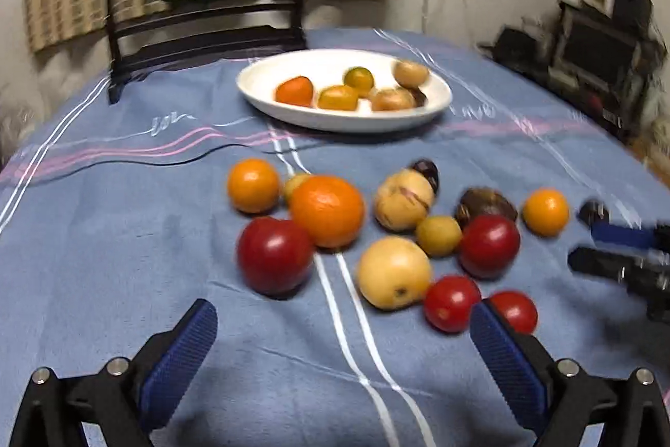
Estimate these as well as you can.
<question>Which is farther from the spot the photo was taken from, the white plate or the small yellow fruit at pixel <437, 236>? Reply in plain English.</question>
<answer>The farther one is the white plate.</answer>
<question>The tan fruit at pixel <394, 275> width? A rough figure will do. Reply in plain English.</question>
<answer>It's about 0.04 meters across.</answer>
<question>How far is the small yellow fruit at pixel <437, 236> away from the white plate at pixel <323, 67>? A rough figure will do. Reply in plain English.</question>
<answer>I'd say 0.35 meters.</answer>
